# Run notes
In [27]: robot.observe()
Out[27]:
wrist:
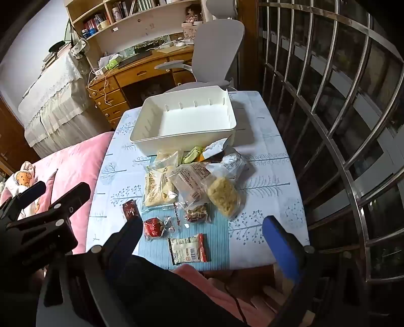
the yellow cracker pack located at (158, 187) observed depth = 39.3 centimeters.
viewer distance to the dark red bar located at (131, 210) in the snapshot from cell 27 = 39.2 centimeters.
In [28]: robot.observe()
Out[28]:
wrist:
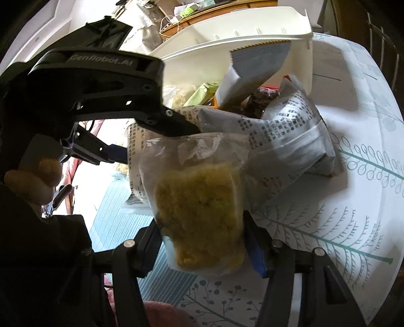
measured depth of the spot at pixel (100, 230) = 22.1 centimeters.
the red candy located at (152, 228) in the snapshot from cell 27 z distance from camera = 34.2 centimeters.
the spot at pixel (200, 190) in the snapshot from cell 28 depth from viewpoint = 8.6 centimeters.
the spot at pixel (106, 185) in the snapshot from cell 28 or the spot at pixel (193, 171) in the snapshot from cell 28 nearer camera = The spot at pixel (193, 171) in the snapshot from cell 28.
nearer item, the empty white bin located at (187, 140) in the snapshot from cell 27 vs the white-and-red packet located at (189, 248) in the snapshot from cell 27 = The white-and-red packet.
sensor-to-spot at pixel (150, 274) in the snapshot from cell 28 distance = 14.6 centimeters.
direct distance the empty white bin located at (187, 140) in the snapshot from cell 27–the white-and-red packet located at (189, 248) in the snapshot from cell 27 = 28.3 centimeters.
